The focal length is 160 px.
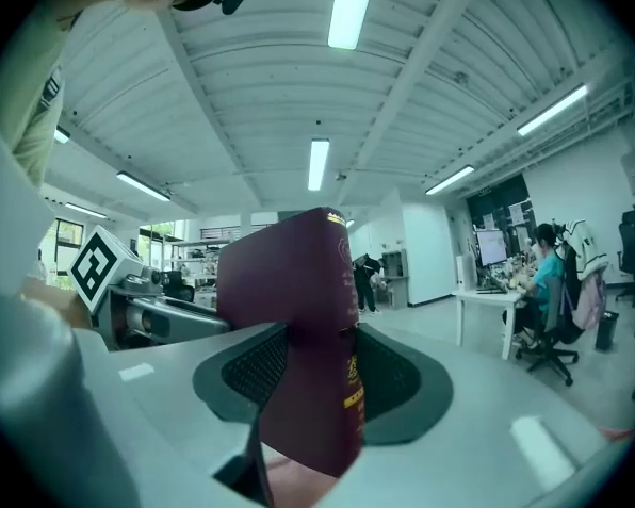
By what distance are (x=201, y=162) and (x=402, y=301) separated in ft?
15.536

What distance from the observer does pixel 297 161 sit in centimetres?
247.6

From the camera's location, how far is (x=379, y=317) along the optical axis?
2.928m

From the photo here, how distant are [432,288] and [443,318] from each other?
1.132 m

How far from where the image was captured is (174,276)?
125.0cm

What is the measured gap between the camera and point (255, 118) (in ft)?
4.911

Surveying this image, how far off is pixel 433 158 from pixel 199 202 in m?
5.379

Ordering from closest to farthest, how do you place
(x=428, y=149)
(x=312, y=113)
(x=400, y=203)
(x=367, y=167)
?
(x=312, y=113) < (x=428, y=149) < (x=367, y=167) < (x=400, y=203)

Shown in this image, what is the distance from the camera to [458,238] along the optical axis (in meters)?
3.688

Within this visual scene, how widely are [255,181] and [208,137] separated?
1.375 meters

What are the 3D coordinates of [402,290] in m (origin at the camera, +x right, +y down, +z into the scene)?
(1.877, 0.822, 3.302)

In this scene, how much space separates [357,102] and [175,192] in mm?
3920

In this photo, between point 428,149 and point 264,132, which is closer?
point 264,132

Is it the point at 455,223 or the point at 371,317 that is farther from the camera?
the point at 455,223

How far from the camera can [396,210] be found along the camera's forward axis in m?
3.501

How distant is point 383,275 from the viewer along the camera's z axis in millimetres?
4194

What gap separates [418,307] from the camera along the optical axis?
10.373ft

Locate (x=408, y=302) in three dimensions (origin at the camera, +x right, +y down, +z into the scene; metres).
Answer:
(2.055, 1.131, 3.296)

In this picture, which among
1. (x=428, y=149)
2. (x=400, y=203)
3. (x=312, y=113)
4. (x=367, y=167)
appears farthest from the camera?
(x=400, y=203)

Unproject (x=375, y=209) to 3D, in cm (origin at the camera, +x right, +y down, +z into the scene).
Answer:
(170.4, -130.8, 444.8)

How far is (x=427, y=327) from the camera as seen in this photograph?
214.4 centimetres

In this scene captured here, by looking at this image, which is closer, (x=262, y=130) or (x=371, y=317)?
(x=262, y=130)

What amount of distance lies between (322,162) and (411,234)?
2610mm
